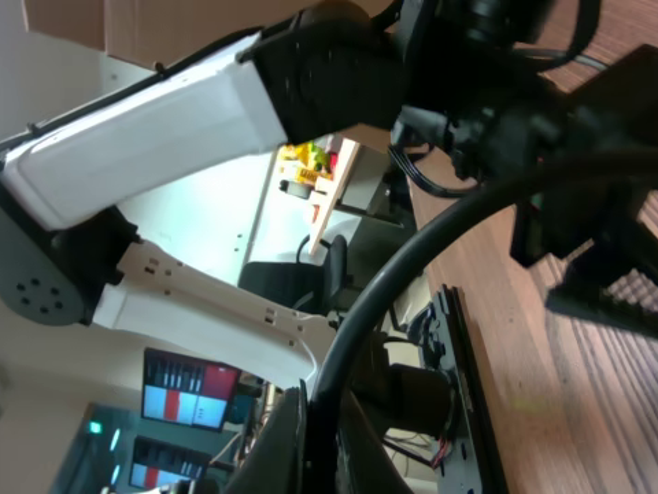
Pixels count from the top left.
Find the depth of point (306, 176). Measure in inches.
89.3 inches
how far is point (129, 325) from point (464, 98) in real life
Measure in inches.
11.0 inches
Range to point (251, 48)? Measure in inches.
8.7 inches
Checking: how far is point (129, 325) from my camera right now? Measure in inches.
13.1 inches
Depth to point (495, 379), please. Measure in inches.
16.6 inches
